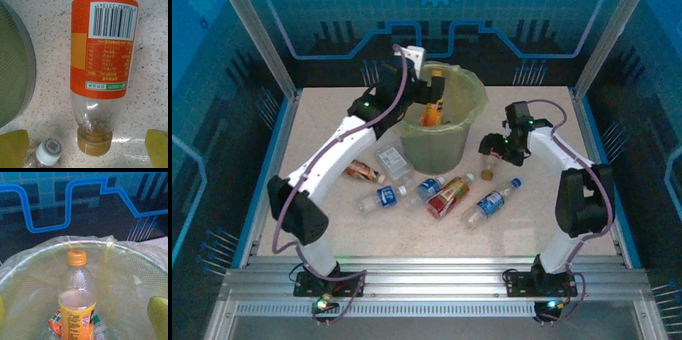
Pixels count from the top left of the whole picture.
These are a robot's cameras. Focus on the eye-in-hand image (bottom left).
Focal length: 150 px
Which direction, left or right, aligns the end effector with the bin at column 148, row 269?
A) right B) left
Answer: A) right
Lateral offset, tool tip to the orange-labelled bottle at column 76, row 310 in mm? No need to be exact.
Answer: right by 2 mm
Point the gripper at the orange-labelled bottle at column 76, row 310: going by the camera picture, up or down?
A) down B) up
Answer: A) down
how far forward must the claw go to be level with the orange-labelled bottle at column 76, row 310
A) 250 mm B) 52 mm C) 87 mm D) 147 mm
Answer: C) 87 mm
